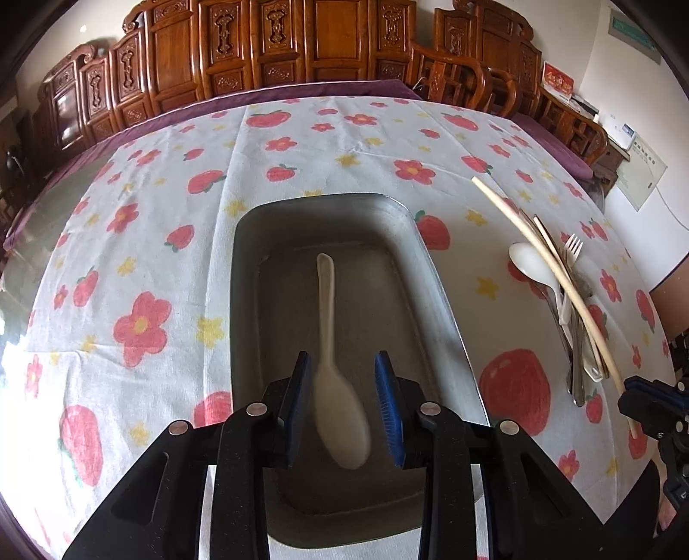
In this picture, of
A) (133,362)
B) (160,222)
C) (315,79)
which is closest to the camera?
(133,362)

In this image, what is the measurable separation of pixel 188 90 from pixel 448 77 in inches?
40.24

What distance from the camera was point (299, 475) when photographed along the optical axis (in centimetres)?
13.3

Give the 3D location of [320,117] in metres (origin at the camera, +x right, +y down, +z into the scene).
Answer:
(-0.040, -0.292, 0.371)

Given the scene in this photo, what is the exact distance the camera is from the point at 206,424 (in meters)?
0.145

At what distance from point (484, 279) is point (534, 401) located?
0.118 m

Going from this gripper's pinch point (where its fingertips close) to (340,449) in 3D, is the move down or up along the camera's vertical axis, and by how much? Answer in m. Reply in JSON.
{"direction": "down", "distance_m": 0.061}

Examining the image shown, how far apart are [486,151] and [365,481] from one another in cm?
48.2

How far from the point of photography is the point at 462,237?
0.243 meters

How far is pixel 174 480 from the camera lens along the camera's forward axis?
4.3 cm

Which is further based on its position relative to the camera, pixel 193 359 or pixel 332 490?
pixel 193 359

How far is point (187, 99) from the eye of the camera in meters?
0.755

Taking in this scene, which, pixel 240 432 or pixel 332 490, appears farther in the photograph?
pixel 332 490

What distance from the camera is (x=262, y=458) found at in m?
0.064

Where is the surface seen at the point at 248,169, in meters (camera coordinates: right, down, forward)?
(-0.117, -0.151, 0.285)

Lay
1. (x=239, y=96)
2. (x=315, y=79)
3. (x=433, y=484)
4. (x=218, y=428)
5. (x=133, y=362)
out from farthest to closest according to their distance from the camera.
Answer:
(x=315, y=79), (x=239, y=96), (x=133, y=362), (x=218, y=428), (x=433, y=484)

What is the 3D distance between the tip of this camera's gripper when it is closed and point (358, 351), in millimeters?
49

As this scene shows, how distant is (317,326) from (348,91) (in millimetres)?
921

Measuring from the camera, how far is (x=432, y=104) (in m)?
0.468

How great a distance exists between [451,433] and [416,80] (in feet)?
3.988

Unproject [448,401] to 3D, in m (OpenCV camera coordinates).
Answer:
(0.067, 0.069, 0.151)

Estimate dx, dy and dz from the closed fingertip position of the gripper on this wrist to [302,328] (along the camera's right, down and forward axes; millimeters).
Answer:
(-29, -10, 53)

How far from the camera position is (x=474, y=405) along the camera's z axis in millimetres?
116

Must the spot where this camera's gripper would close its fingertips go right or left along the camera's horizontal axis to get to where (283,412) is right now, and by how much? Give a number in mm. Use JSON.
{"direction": "left", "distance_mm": 20}

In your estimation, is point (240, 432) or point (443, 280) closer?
point (240, 432)

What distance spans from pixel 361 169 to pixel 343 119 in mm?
164

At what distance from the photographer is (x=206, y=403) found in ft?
0.502
